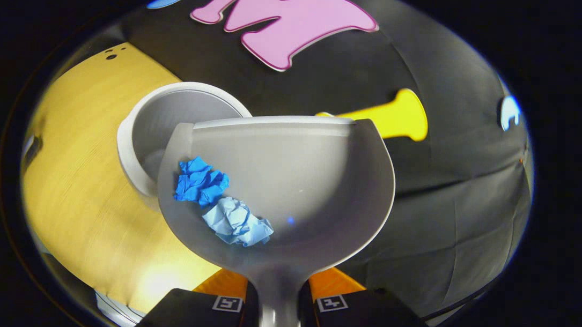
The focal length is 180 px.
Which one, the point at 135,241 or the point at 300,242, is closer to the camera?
the point at 300,242

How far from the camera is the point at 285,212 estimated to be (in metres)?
0.153

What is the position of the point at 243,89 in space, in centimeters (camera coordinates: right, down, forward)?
(-12.2, -23.2, 41.7)

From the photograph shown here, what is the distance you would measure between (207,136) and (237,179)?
0.066 m

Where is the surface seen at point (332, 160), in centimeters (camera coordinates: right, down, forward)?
(4.2, -0.4, 17.1)

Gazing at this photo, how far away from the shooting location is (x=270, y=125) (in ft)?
0.575

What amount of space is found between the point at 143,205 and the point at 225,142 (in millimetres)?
298

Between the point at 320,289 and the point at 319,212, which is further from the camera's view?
the point at 319,212

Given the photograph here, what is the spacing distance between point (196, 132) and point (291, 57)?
297mm

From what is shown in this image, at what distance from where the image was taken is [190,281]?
0.256 m

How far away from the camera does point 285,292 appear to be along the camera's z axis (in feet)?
0.264

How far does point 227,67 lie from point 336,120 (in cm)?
36.5

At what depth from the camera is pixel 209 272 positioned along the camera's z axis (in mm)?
307

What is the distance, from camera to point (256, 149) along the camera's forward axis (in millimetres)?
169

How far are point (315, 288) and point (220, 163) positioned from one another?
0.148 m

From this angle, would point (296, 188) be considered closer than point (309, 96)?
Yes

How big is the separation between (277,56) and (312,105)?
16.4cm

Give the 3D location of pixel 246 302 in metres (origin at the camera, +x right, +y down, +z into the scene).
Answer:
(-0.021, 0.082, 0.059)

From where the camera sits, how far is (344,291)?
6.9 cm

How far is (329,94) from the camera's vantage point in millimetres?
374

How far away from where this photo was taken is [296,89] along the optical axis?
38.5 centimetres

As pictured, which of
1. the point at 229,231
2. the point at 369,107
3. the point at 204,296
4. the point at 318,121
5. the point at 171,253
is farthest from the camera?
the point at 369,107

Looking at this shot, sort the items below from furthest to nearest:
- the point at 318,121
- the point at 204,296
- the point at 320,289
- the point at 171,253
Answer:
1. the point at 171,253
2. the point at 318,121
3. the point at 320,289
4. the point at 204,296
